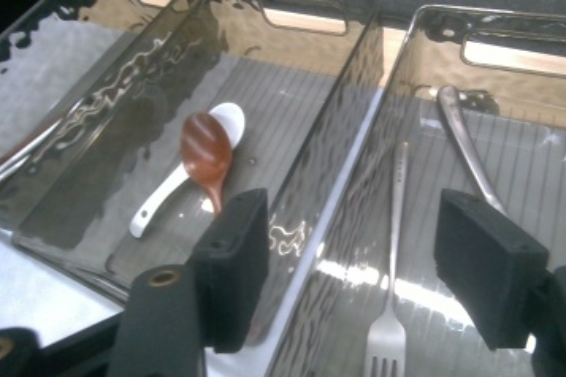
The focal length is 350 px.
Does the brown spoon at [206, 149] measure wider than 5 cm across?
A. No B. Yes
Answer: A.
What is the distance between the camera and the white ceramic spoon at [227, 113]?
A. 29 cm B. 19 cm
Answer: A.
How far from the brown spoon at [206, 149] is the white ceramic spoon at [227, 113]?
A. 4 cm B. 18 cm C. 37 cm D. 9 cm
Answer: A.
